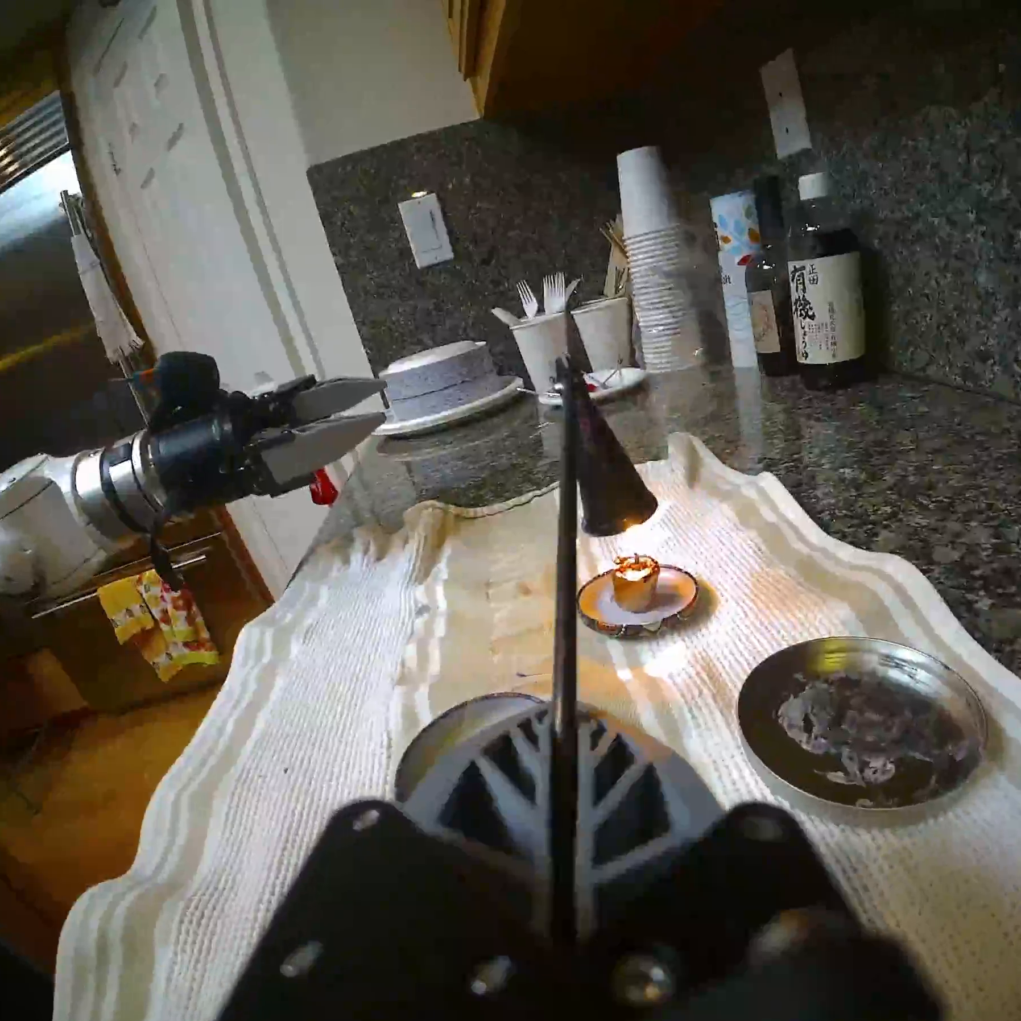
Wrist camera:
- Find the true width of the metal dish at pixel <851, 723>.
- Just about 3.3 inches.
- Estimate how far from the lens the metal dish at pixel <851, 723> is.
- About 7.3 inches from the camera.
